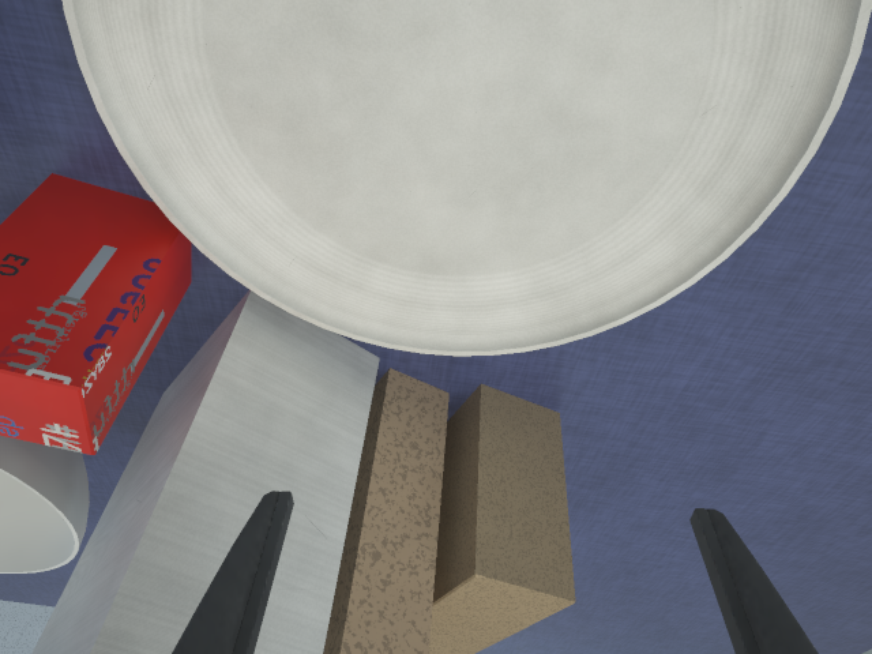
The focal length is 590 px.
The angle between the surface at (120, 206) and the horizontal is 90 degrees.
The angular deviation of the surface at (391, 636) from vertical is 0 degrees.
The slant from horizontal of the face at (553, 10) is 0 degrees.
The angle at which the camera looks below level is 44 degrees.
